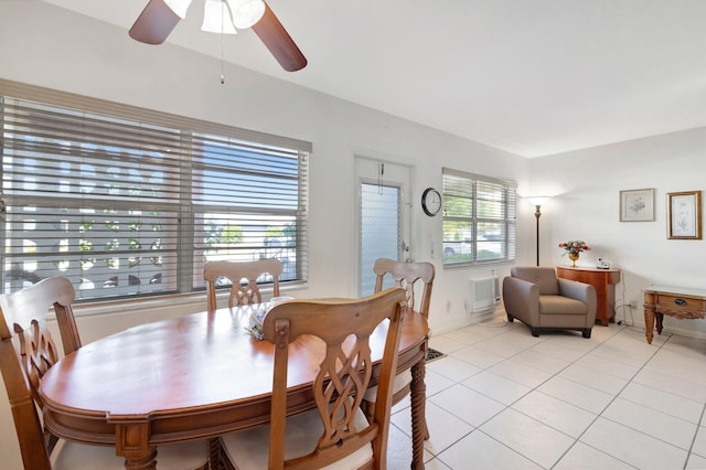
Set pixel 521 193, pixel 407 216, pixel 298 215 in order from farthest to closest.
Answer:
pixel 521 193
pixel 407 216
pixel 298 215

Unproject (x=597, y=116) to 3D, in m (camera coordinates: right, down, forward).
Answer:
(2.62, -1.27, 3.19)

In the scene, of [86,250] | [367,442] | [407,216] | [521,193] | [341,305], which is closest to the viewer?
[341,305]

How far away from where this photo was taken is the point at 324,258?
2.62m

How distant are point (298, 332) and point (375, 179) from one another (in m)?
2.51

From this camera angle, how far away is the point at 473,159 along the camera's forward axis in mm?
4047

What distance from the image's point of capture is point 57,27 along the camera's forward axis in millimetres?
1659

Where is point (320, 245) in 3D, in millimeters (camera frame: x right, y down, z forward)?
(-286, 92, 2605)

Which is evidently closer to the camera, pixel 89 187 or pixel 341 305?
pixel 341 305

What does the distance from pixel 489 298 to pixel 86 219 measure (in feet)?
14.0

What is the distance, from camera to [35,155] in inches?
63.7

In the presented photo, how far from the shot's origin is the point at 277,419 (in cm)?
81

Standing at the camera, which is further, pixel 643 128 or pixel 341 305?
pixel 643 128

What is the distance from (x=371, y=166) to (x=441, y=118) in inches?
39.5

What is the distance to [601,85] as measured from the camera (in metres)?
2.52

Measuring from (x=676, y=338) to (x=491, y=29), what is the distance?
422 centimetres

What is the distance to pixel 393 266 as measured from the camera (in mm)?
2045

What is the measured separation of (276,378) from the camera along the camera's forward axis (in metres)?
0.78

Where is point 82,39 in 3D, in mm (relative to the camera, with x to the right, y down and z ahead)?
(-1570, -1135, 1720)

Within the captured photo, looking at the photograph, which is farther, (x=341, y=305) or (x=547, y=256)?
(x=547, y=256)

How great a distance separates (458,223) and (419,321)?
261 centimetres

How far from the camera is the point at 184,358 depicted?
3.67 ft

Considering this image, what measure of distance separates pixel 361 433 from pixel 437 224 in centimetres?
288
